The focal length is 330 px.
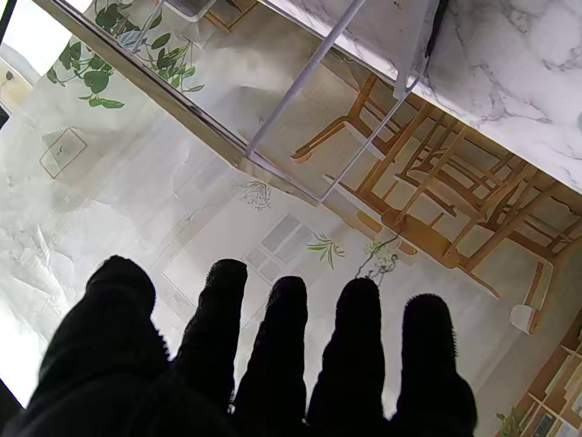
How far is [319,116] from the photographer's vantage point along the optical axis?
79.8 cm

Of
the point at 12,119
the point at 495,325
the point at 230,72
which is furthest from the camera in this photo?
the point at 12,119

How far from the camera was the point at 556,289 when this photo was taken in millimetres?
677

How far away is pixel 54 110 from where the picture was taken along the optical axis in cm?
87.2

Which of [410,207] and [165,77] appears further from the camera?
[165,77]

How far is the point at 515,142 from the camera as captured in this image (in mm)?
379

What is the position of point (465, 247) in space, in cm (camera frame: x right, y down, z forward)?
(35.2, 6.0, 70.8)

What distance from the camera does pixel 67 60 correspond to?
862mm

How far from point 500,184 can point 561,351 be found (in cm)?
33.2

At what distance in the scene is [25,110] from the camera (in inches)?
34.64

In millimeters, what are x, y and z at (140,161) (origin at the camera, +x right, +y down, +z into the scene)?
(-378, -142, 801)

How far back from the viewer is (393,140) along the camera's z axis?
777mm

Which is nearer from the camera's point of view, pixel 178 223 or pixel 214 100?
pixel 178 223

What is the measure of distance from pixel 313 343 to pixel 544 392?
1.360 feet

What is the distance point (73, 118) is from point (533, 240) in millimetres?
1137

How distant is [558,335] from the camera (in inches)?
25.59

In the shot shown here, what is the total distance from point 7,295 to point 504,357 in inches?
44.91

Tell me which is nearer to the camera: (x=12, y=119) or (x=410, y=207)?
(x=410, y=207)

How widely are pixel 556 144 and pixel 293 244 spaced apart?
18.58 inches

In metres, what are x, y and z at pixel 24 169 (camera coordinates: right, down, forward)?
(-0.751, -0.139, 0.866)

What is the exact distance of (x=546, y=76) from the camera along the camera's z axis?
26.4 cm

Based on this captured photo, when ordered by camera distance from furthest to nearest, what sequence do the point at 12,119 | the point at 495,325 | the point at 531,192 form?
the point at 12,119 → the point at 531,192 → the point at 495,325

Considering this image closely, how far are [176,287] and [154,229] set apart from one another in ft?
0.479
